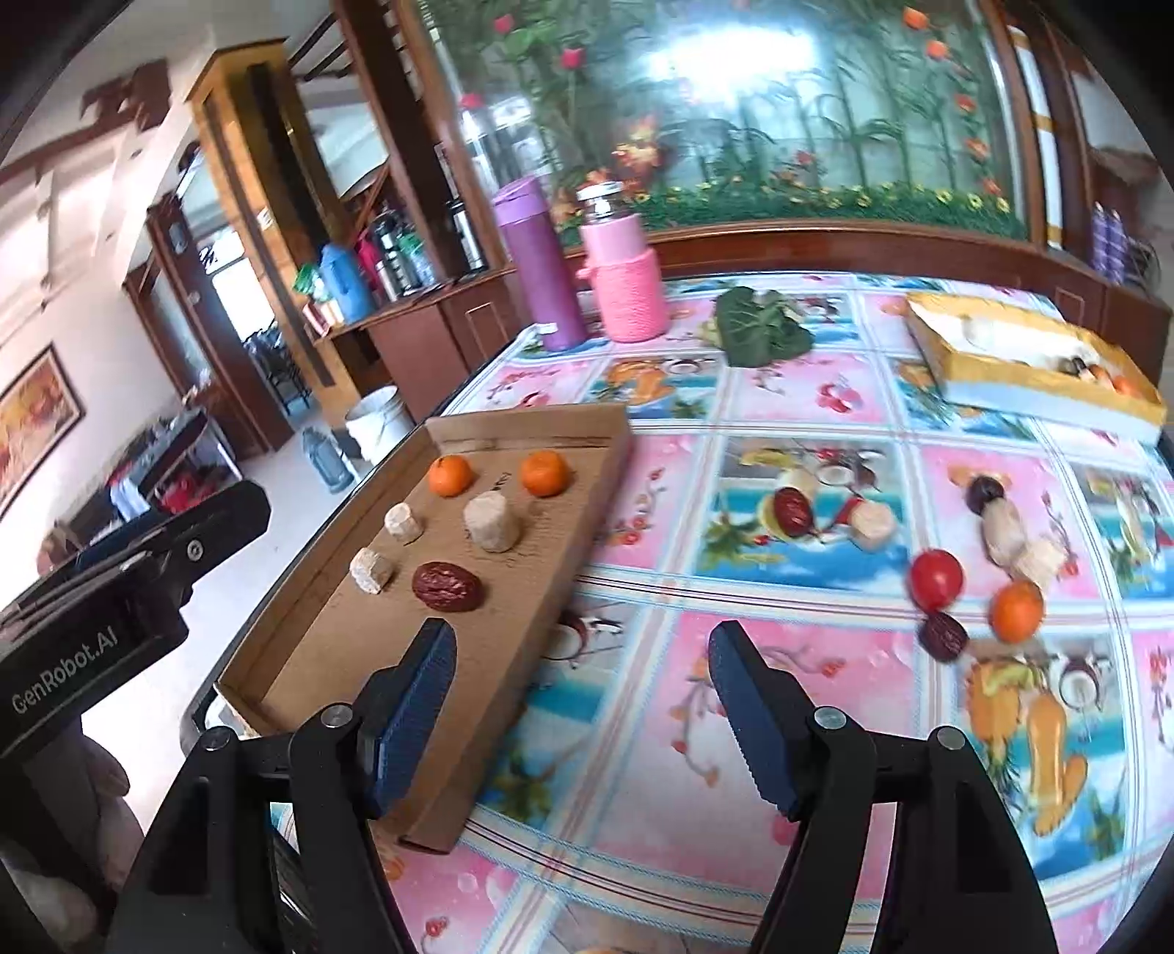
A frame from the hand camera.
(1) If the red tomato at pixel <935, 574> were moved halfway toward the small orange at pixel <544, 475>, would it then be right of the small orange at pixel <544, 475> in the camera's view?
Solution: yes
(2) If the red tomato at pixel <935, 574> were stacked directly on top of the wrinkled date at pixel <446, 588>, which way would the red tomato at pixel <935, 574> have to shift sideways in the image: right or left?
Solution: left
